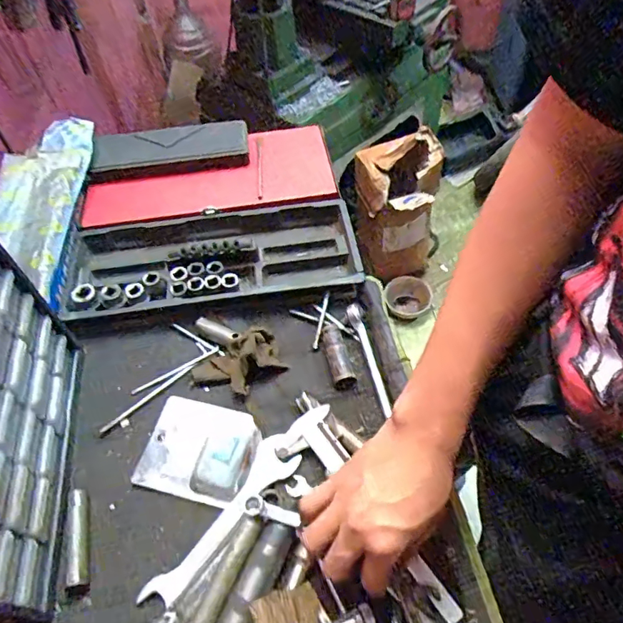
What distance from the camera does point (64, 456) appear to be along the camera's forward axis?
52.1 centimetres

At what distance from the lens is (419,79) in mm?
1421

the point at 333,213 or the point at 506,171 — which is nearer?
the point at 506,171

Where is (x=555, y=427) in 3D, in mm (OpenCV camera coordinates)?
(158, 75, 321)

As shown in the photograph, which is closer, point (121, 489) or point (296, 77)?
point (121, 489)

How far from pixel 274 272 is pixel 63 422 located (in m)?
0.307

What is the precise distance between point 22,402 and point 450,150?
1644 millimetres

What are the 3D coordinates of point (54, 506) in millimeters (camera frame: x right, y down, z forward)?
(-252, 192, 485)

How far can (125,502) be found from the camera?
506mm

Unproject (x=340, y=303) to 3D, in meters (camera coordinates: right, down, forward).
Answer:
(0.037, -0.010, 0.631)

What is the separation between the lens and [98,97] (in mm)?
1212

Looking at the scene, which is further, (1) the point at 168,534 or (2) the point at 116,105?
(2) the point at 116,105

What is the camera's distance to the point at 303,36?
48.66 inches

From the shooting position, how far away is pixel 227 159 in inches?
29.91

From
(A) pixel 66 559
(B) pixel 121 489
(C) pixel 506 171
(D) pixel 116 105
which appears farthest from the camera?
(D) pixel 116 105

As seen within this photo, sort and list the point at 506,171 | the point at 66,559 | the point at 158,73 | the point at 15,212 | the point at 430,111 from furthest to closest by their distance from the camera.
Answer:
the point at 158,73
the point at 430,111
the point at 15,212
the point at 66,559
the point at 506,171

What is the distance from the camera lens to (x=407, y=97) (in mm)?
1444

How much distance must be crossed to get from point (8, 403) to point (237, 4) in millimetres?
1131

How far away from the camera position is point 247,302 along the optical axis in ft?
2.046

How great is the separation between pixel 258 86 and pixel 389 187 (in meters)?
0.424

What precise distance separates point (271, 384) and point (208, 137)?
1.458 ft

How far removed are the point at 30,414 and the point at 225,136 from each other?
20.44 inches

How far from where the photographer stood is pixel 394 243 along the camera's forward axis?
1.414 metres
